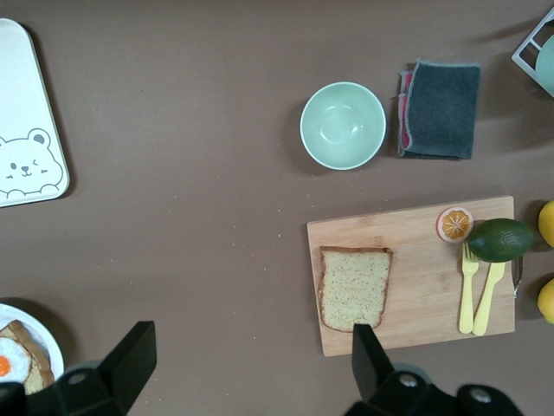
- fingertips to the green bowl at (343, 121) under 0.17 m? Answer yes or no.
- no
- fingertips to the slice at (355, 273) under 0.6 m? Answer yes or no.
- yes
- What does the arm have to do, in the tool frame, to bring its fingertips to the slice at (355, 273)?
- 0.135 m right, then 0.084 m down, then 0.360 m forward
